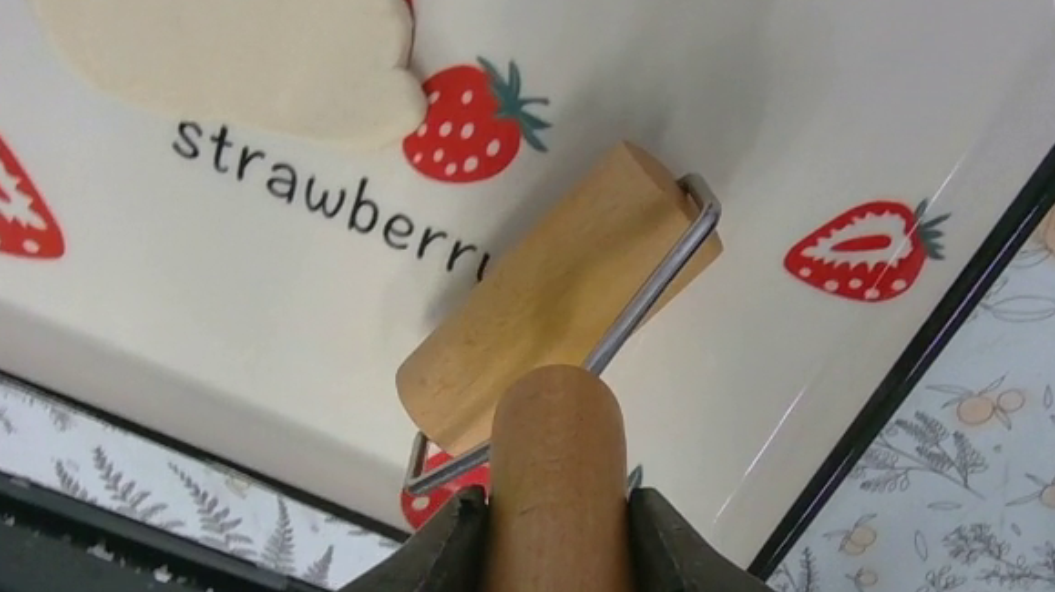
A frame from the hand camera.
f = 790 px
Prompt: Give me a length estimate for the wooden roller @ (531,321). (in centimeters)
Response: 9.9 cm

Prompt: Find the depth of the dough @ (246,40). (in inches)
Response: 8.7 in

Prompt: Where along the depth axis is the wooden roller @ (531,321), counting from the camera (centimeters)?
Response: 21.4 cm

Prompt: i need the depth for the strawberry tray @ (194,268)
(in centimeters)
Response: 25.8 cm

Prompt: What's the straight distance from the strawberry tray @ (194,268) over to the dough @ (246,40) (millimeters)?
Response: 76 mm

